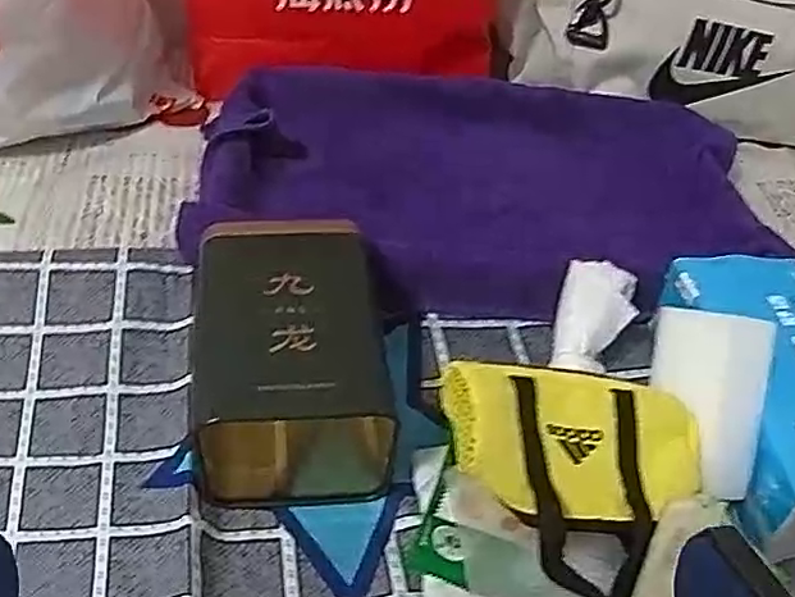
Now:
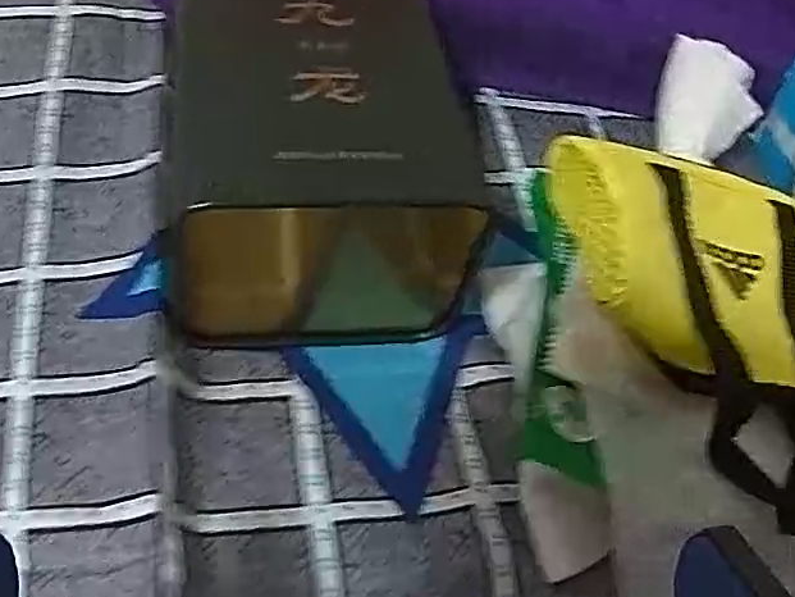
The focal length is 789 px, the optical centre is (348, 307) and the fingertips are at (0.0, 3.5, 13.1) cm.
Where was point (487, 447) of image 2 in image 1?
[407, 568]
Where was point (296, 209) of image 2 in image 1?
[278, 420]
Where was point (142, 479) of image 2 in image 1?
[181, 587]
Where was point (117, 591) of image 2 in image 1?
out of view
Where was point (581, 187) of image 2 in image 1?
[457, 397]
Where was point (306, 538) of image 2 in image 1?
out of view
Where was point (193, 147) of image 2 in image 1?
[205, 382]
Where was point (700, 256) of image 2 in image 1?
[544, 437]
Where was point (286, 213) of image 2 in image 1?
[273, 422]
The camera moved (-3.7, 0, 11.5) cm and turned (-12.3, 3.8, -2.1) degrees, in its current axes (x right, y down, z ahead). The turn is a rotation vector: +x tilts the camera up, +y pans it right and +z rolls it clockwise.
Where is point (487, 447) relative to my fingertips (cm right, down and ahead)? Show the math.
Match in image 1: (407, 568)
Lens distortion: small
Corrected for the turn = (407, 568) rotated by (12.3, -3.8, 2.1) degrees = (347, 391)
Parallax in x = 347 − 487 = -140 px
Pixels from centre = 347 − 348 = -1 px
Depth = (focal length × move right − pixels from centre × move ahead) ÷ parallax = (789 × (-3.7) − (-1) × 11.5) ÷ (-140) = (-2919.3 − (-11.5)) ÷ (-140) = -2907.8 ÷ (-140) = 20.8 cm
Right of the camera = (x − centre x) × depth ÷ focal length = (487 − 348) × 20.8 ÷ 789 = 3.7 cm
Down from the camera = (y − centre y) × depth ÷ focal length = (447 − 307) × 20.8 ÷ 789 = 3.7 cm
Offset = (right, down, depth) − fingertips = (3.7, 3.7, 20.8) − (0.0, 3.5, 13.1) = (3.7, 0.2, 7.7) cm
Would closing now pinch that exact spot? no
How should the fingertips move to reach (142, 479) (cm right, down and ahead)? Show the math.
Match in image 1: (181, 587)
Lens distortion: too large to triangulate
Depth ≈ 18.7 cm
Right of the camera ≈ -5.1 cm
Down from the camera ≈ 4.3 cm
Offset = (right, down, depth) − fingertips = (-5.1, 4.3, 18.7) − (0.0, 3.5, 13.1) = (-5.1, 0.8, 5.6) cm
Would closing now pinch that exact spot? no
